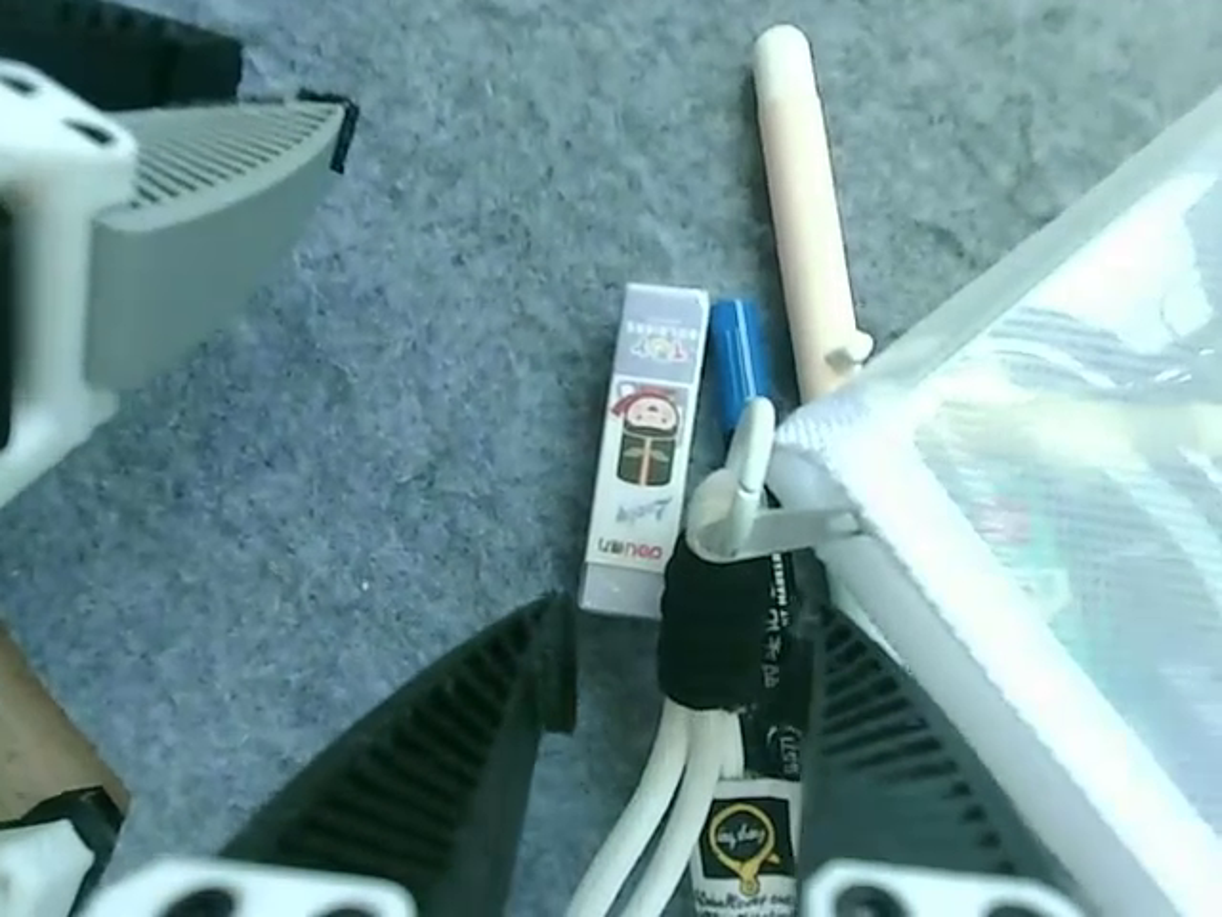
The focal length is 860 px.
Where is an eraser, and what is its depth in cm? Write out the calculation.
Position in the image: (663, 323)
Edge pixels: (621, 614), (668, 287)
Apparent span = √((668 − 621)² + (614 − 287)²) = 330 px
Real span ≈ 6.0 cm
Depth = focal length × real span / apparent span = 860 × 6.0 / 330 = 15.6 cm
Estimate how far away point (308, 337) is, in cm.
17.4
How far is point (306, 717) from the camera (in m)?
0.168
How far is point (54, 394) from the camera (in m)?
0.096
